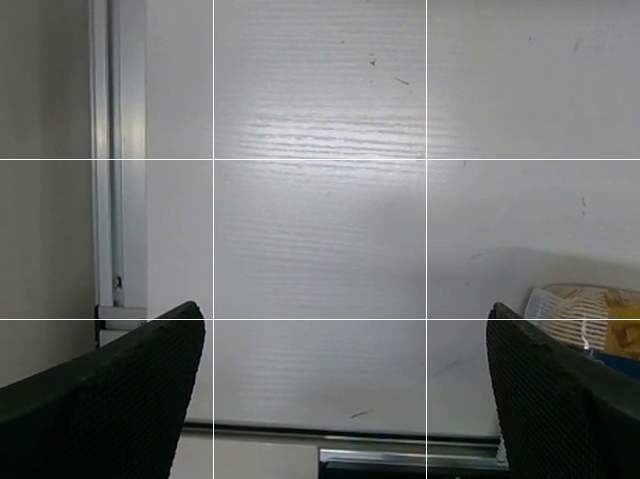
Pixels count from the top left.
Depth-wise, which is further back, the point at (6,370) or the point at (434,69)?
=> The point at (6,370)
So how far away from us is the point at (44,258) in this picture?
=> 41.4 cm
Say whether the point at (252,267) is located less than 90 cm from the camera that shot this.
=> Yes
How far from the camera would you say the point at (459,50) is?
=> 35.4 cm
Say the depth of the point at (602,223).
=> 35.3 cm
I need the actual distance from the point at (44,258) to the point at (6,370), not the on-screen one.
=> 9.1 cm
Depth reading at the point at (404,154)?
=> 36.5 cm
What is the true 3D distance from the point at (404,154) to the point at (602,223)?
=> 14.1 cm
